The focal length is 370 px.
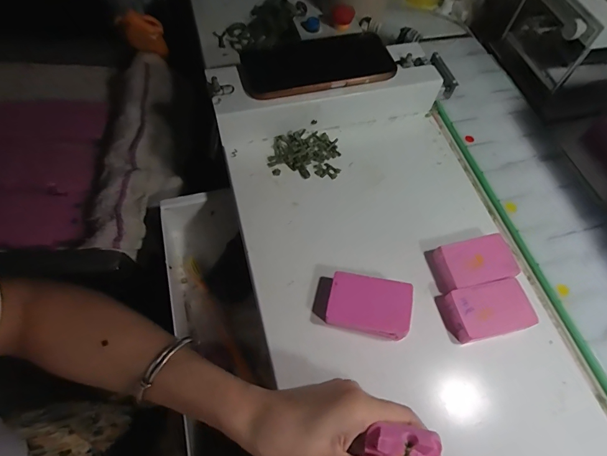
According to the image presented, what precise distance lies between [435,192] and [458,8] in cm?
38.1

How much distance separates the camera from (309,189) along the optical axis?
38.8 cm

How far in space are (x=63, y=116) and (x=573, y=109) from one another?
693 millimetres

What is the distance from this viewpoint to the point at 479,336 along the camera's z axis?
304 millimetres

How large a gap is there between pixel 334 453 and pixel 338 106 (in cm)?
32.9

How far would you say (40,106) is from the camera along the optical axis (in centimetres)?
55.6

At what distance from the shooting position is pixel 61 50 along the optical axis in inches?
23.61

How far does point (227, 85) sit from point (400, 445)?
1.171 feet

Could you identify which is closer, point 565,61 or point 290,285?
point 290,285

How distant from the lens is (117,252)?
0.412 metres

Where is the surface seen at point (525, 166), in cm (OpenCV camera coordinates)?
(25.2, -7.0, 41.0)

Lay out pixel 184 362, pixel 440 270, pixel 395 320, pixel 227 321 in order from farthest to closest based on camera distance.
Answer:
pixel 227 321, pixel 440 270, pixel 395 320, pixel 184 362

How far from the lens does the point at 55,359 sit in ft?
0.910

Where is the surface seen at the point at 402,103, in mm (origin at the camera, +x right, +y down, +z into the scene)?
(116, -145, 430)

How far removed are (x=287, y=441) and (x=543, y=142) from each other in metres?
0.433

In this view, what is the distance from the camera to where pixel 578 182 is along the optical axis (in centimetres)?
40.7

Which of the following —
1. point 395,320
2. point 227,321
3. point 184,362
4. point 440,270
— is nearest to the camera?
point 184,362

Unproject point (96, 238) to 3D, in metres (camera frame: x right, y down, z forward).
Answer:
(-0.225, 0.012, 0.410)

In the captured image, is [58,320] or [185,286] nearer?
[58,320]

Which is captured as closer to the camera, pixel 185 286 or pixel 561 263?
pixel 561 263

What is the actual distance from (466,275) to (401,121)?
0.702 ft

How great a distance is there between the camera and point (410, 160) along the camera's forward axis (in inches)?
16.18

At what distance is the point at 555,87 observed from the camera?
1.438 ft
